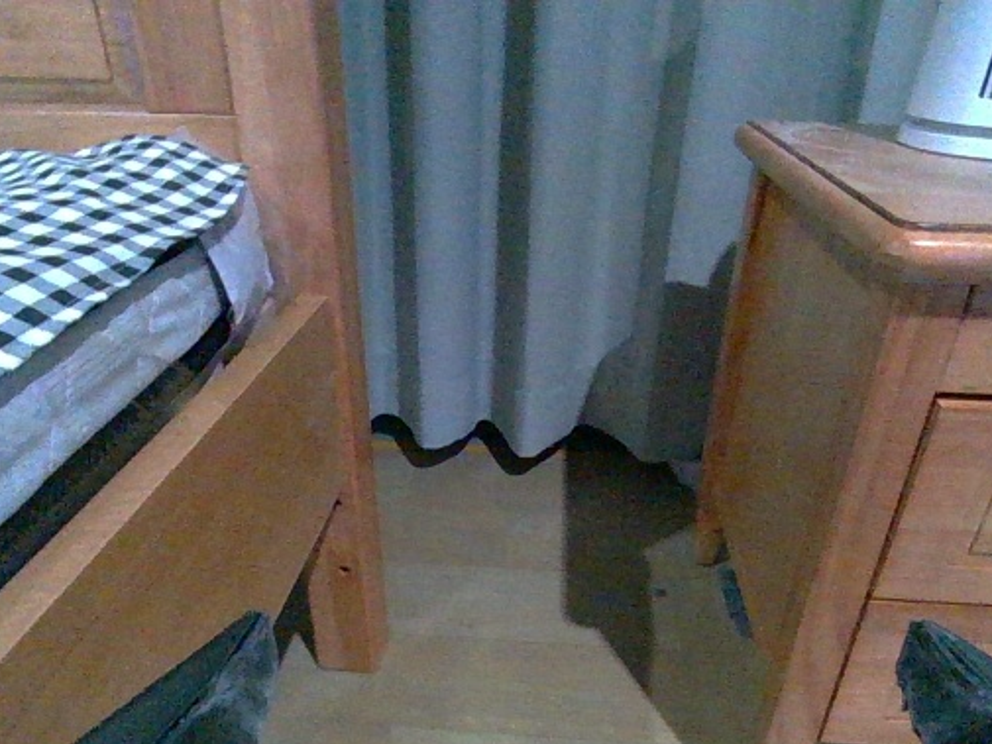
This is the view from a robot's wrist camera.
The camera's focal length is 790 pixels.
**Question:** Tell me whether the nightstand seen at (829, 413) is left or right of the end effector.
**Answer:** right

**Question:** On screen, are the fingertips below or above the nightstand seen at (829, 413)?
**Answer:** below

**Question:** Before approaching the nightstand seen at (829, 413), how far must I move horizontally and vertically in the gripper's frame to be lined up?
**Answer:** right 18.8 centimeters, down 13.6 centimeters

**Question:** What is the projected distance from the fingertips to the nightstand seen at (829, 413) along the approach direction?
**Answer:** 36.4 centimeters

